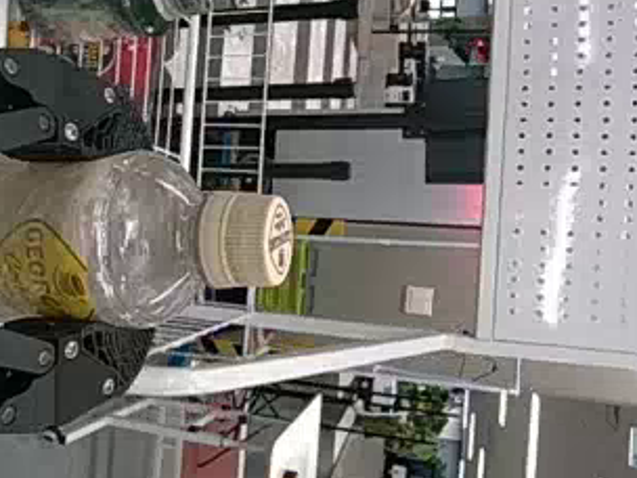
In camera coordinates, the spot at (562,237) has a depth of 0.44 meters.
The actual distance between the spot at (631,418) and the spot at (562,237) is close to 2.78 meters.
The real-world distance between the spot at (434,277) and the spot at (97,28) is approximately 1.90 meters.
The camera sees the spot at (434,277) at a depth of 2.06 meters.
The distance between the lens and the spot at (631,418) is 2.55 meters.
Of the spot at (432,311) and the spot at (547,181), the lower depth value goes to the spot at (547,181).
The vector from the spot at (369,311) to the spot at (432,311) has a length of 0.28 meters.
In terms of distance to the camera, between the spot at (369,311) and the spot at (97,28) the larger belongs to the spot at (369,311).
